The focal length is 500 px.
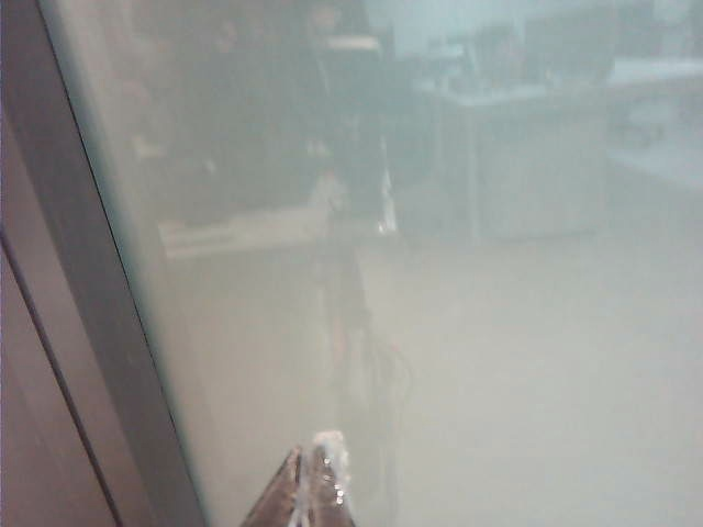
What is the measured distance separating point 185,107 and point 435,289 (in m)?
0.195

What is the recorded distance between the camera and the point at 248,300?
34.1 cm

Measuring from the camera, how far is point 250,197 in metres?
0.317

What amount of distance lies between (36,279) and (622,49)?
0.357m

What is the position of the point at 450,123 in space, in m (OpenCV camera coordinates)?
(0.056, -0.084, 0.302)

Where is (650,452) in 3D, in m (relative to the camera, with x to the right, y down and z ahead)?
(0.218, 0.142, 0.372)

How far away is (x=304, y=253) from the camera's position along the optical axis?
329mm

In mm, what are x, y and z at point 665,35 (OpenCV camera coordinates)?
(176, -130, 286)

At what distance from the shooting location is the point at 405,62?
0.954ft

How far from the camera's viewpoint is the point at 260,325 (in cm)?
34.7

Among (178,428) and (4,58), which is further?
(178,428)

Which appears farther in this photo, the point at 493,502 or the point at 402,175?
the point at 493,502

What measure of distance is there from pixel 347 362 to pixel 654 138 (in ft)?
0.797

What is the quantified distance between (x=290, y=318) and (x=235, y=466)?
131mm

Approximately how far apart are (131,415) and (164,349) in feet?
0.157

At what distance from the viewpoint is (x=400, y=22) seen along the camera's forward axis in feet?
0.931

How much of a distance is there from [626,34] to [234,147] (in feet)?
0.780

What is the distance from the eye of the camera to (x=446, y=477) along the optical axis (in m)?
0.385

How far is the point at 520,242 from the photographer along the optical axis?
32.6 cm

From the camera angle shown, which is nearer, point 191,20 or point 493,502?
point 191,20

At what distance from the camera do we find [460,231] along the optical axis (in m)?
0.324
